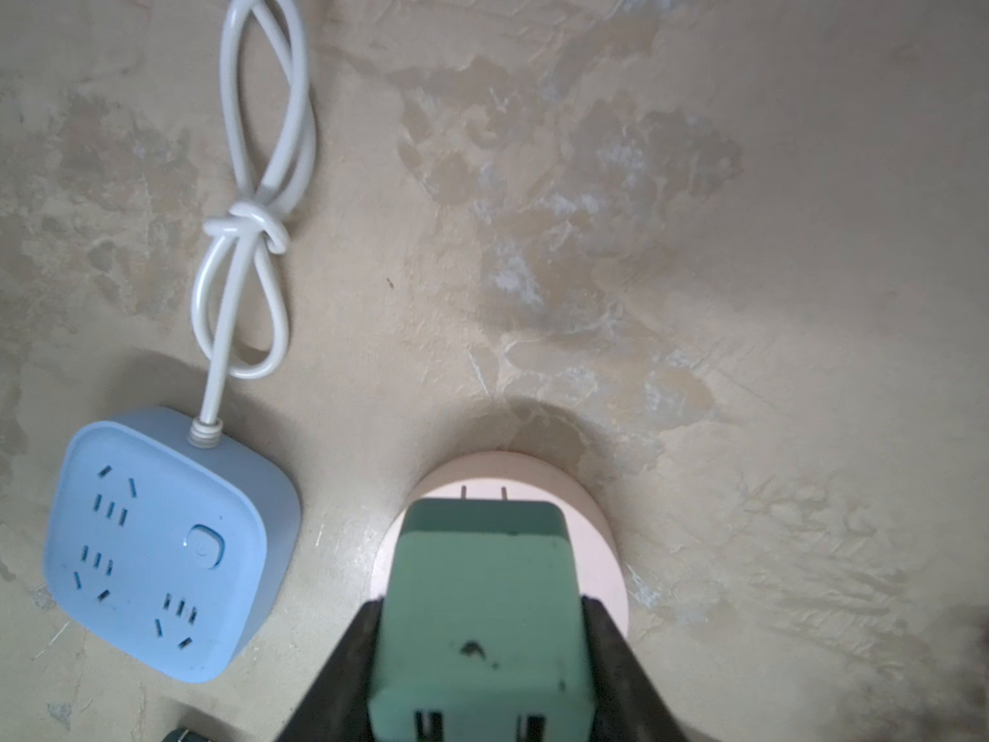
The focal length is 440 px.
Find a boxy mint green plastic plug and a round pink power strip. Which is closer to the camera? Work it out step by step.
Boxy mint green plastic plug: pixel (483, 685), depth ~ 7.3 cm
Round pink power strip: pixel (492, 474), depth ~ 17.2 cm
Comparison: 7.3 < 17.2
Answer: boxy mint green plastic plug
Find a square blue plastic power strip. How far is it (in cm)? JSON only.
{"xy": [172, 520], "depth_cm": 18.2}
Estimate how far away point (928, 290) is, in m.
0.156
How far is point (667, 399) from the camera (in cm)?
17.5
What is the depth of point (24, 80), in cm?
19.1
